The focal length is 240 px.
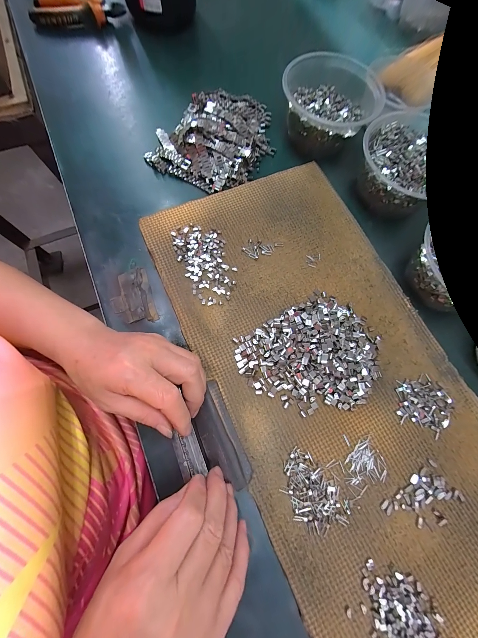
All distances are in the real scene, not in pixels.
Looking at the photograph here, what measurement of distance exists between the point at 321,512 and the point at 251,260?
0.269 metres

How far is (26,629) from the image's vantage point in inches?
4.98

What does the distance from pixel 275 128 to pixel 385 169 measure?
7.31 inches

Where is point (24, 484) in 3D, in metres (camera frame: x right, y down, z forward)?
(-0.133, 0.102, 0.148)

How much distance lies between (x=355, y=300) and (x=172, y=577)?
0.293 meters

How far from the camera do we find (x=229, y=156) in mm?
319

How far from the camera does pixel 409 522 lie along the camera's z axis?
0.745 feet

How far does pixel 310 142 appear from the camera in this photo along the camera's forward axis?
333 millimetres

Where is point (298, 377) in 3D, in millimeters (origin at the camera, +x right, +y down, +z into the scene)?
(63, 62, 254)

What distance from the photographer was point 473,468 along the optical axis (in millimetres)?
244

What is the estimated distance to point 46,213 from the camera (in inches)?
46.94

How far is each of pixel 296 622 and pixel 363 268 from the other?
0.358m

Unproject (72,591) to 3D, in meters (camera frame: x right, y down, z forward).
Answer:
(-0.133, 0.219, 0.191)

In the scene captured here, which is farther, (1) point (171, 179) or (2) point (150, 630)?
(1) point (171, 179)

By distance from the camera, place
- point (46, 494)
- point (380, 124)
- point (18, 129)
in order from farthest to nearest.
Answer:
point (18, 129) > point (380, 124) > point (46, 494)

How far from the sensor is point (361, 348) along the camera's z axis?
266 mm

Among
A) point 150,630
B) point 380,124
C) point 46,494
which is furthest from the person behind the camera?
point 380,124

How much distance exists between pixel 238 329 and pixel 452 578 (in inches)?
11.81

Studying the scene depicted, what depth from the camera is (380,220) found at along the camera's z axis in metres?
0.337

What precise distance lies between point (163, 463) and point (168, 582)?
10.3 cm

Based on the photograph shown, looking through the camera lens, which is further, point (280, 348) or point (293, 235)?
point (293, 235)

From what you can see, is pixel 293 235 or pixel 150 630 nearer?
pixel 150 630

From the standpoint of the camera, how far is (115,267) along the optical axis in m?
0.290
